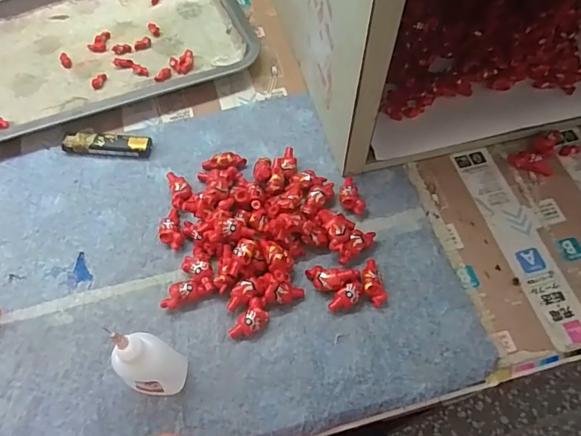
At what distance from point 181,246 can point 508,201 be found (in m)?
0.285

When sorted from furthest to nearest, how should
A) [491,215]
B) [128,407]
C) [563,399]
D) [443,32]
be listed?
[563,399] > [443,32] > [491,215] > [128,407]

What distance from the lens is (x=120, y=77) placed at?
47.6 centimetres

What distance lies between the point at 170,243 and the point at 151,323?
6.6 centimetres

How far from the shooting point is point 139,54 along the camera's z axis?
0.492 meters

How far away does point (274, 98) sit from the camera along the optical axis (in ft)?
1.542

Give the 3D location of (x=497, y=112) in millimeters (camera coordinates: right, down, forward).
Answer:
(193, -98, 441)

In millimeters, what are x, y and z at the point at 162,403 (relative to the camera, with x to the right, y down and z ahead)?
(-91, 132, 325)

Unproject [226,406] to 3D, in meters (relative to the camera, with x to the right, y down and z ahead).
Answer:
(-0.045, 0.133, 0.325)

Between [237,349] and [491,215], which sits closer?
[237,349]

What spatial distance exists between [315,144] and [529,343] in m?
0.242

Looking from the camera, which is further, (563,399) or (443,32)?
(563,399)

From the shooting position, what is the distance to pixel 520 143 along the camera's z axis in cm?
43.8

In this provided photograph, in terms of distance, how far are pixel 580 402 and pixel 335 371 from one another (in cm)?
91.9

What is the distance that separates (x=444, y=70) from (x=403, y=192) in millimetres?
144

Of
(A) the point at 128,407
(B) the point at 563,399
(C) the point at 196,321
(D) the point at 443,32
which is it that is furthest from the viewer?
(B) the point at 563,399

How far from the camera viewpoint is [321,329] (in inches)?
13.87

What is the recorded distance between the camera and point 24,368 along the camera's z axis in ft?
1.104

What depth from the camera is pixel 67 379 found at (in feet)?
1.090

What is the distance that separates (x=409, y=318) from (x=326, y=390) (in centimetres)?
8.5

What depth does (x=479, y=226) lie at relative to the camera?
0.397 metres

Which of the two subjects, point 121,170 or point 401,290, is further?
point 121,170

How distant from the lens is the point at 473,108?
441 millimetres
